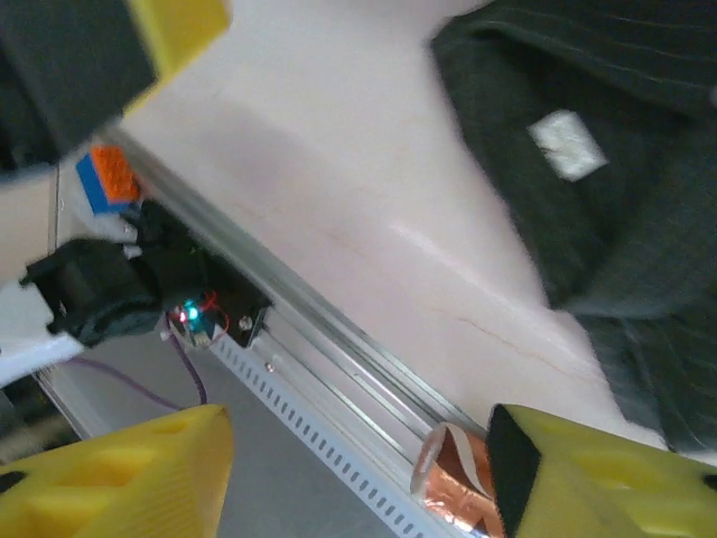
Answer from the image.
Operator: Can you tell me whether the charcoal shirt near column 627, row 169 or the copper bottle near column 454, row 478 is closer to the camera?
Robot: The charcoal shirt
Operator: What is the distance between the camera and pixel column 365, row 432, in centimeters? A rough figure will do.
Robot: 40 centimeters
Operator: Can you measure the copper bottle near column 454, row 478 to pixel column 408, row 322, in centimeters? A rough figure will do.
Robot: 11 centimeters
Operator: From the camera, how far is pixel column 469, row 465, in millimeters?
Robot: 292 millimeters
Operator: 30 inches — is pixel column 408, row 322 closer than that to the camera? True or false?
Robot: True
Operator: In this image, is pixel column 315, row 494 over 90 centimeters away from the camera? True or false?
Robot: False
